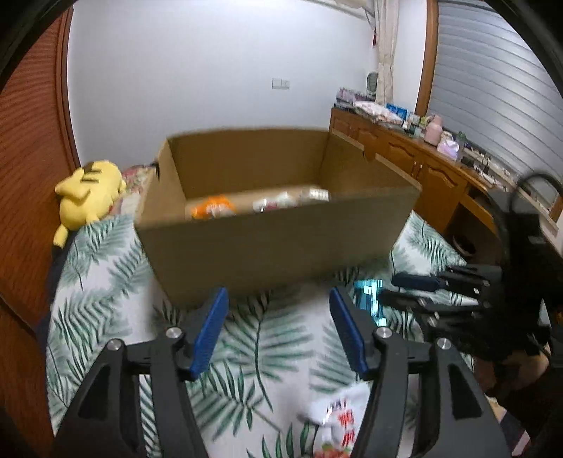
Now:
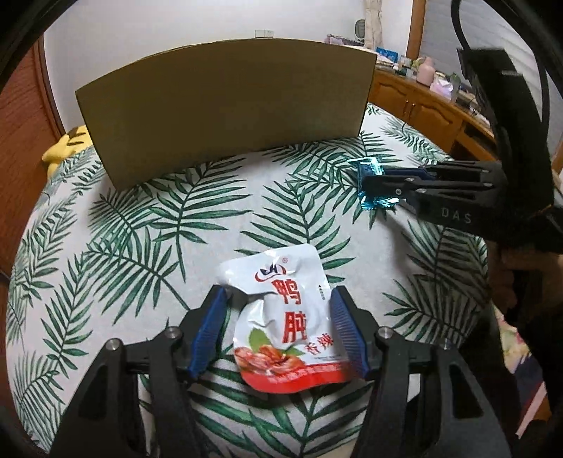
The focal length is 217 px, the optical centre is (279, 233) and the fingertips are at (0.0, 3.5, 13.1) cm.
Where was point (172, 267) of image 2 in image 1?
[260, 401]
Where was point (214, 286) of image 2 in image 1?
[298, 416]
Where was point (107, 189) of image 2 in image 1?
[160, 301]
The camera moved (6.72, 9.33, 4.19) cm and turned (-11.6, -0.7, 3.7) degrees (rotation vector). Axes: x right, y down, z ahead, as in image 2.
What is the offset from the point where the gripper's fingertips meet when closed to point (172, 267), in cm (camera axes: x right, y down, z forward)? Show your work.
Match in image 1: (260, 401)
Lens distortion: too large to triangulate
Depth ≈ 13.6 cm
Right of the camera ≈ -7.4 cm
Down from the camera ≈ 2.4 cm
From the fingertips = (right, down, depth) - fingertips = (-7.4, 2.4, 13.6) - (0.0, 3.5, 13.1) = (-7.4, -1.1, 0.5) cm
Between the fingers? no
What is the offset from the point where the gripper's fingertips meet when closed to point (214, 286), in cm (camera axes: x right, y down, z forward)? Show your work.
Match in image 1: (298, 416)
Lens distortion: too large to triangulate
Depth ≈ 11.3 cm
Right of the camera ≈ -3.6 cm
Down from the camera ≈ 2.9 cm
From the fingertips = (right, down, depth) - fingertips = (-3.6, 2.9, 11.3) - (0.0, 3.5, 13.1) = (-3.6, -0.6, -1.8) cm
Between the fingers? maybe
